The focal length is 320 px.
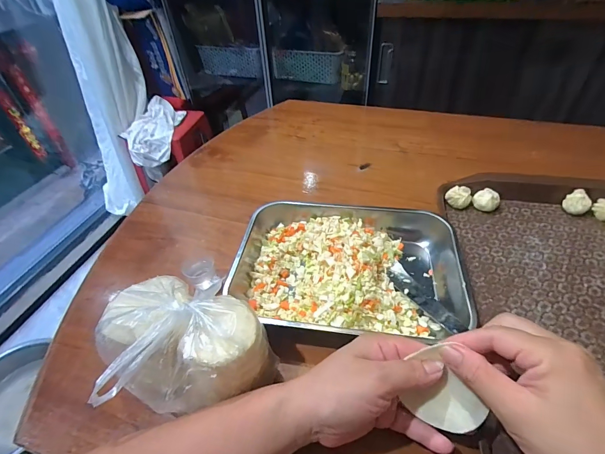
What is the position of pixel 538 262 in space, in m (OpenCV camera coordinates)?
(0.288, 0.044, 0.393)

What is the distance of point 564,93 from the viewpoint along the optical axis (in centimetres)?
114.8

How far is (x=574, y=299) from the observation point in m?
0.35

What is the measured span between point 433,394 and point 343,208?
10.30 inches

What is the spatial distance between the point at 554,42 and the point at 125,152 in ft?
5.93

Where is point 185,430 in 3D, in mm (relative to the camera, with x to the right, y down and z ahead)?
(-86, 150, 236)

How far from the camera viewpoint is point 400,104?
4.478 feet

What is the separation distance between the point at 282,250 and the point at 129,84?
4.992 feet

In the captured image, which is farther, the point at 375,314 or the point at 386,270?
the point at 386,270

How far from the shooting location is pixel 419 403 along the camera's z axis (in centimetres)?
25.7

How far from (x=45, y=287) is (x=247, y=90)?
150.2 centimetres

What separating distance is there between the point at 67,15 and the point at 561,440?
1846mm

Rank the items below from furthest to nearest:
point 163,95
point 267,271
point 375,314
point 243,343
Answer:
1. point 163,95
2. point 267,271
3. point 375,314
4. point 243,343

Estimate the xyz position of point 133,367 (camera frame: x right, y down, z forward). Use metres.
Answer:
(-0.129, 0.107, 0.246)

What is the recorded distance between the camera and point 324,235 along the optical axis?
411 millimetres

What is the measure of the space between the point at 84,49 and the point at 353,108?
1.33 meters

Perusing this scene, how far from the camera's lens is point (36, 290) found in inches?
54.77

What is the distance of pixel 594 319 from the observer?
33.6 centimetres

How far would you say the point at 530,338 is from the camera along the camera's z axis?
0.21 m

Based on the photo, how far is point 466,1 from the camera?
3.599ft

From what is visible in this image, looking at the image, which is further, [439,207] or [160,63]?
[160,63]

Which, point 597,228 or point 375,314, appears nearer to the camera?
point 375,314

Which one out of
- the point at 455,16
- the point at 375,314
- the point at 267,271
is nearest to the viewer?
the point at 375,314
